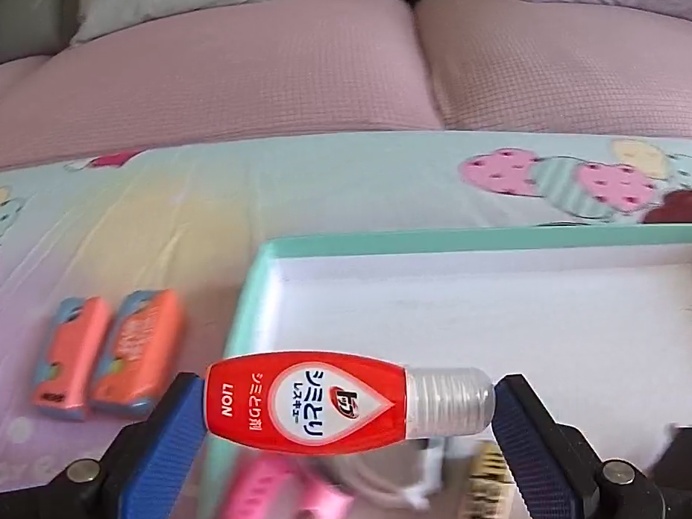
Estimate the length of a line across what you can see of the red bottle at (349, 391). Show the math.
Real size ~ 2.5 cm
Endpoints: (349, 355), (349, 453)
Size in pixels = 453 - 355 = 98 px
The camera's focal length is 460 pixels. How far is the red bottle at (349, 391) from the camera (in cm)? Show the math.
Distance from the camera = focal length * real size / size in pixels = 460 * 2.5 / 98 = 11.7 cm
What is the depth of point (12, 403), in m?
0.207
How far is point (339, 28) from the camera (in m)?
0.558
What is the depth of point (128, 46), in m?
0.602
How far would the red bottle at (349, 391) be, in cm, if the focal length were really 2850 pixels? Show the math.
Distance from the camera = focal length * real size / size in pixels = 2850 * 2.5 / 98 = 72.7 cm
